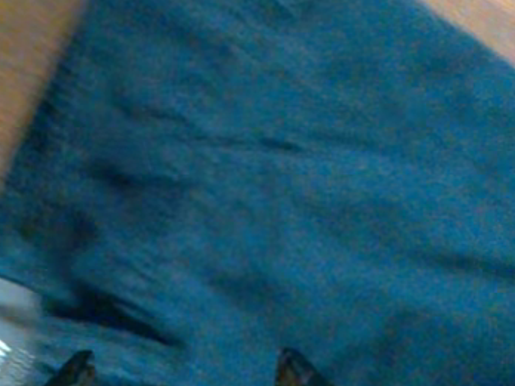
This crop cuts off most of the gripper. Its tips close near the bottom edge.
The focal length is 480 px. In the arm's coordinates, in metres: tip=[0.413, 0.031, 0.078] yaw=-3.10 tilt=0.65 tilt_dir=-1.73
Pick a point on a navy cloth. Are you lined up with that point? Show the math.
Navy cloth: at (302, 182)
Spot straight below the gripper: (152, 336)
Gap right in the picture ≈ 0.063 m
Gap up in the picture ≈ 0.062 m
Picture right, in the arm's axes = (cos(yaw), sin(yaw)) = (cos(-3.10), sin(-3.10)) = (-0.999, -0.042)
Picture up, in the arm's axes = (-sin(yaw), cos(yaw)) = (0.042, -0.999)
Move = gap right * picture right + gap up * picture up = 0.063 * (-0.999, -0.042) + 0.062 * (0.042, -0.999) = (-0.060, -0.065) m
Target = tip + move = (0.413, 0.031) + (-0.060, -0.065) = (0.353, -0.034) m
Length of the move = sqrt((-0.060)^2 + (-0.065)^2) = 0.088 m
Lined up (within 0.02 m)? 0.088 >= 0.02, so no
